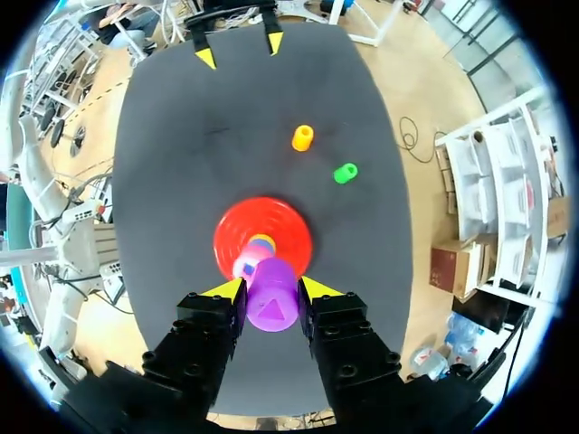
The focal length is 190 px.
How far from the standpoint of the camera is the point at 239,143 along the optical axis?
341 millimetres

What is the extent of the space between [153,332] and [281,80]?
67.7 centimetres

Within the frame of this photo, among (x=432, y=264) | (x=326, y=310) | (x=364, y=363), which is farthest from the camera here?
(x=432, y=264)

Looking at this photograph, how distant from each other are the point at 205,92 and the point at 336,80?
11.43 inches

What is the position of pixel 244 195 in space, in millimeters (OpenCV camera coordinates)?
(-61, -28, 339)

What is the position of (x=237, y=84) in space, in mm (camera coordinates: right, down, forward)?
(-90, -276, 343)

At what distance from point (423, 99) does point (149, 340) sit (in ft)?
7.089

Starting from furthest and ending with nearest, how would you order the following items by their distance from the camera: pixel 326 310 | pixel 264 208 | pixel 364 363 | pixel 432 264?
pixel 432 264 > pixel 264 208 > pixel 326 310 > pixel 364 363

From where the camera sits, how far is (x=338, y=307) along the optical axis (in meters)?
0.078

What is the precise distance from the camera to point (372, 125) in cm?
33.6

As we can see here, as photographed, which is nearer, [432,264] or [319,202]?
[319,202]

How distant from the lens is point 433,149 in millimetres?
1054

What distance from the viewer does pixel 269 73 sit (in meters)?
0.342

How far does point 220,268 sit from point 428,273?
1.463 meters

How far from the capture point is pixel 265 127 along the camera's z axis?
340mm

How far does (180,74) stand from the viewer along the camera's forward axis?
34.5 centimetres

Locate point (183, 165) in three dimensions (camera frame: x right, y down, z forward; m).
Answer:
(-0.192, -0.093, 0.342)

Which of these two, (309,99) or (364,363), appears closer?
(364,363)

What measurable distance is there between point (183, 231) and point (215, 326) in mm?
315

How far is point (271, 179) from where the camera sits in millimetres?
339

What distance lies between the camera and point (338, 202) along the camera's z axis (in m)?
0.336

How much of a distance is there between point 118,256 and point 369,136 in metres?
0.640

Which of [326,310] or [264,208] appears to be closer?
[326,310]
